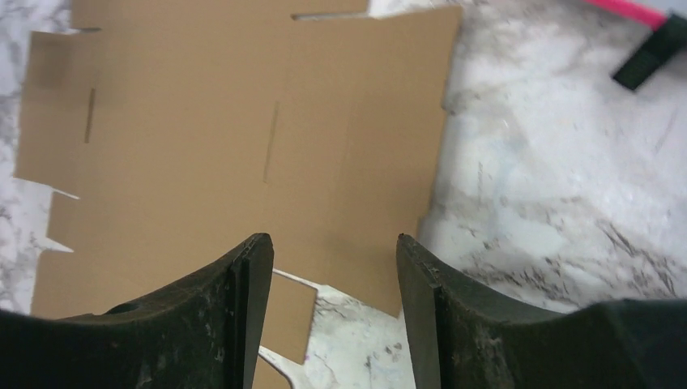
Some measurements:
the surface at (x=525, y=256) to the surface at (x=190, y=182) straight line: 10.2 inches
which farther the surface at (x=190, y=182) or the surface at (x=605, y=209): the surface at (x=190, y=182)
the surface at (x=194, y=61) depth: 12.1 inches
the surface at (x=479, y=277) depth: 7.6 inches
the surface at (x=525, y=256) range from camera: 7.2 inches
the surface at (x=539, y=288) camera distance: 7.1 inches
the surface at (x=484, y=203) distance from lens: 7.6 inches
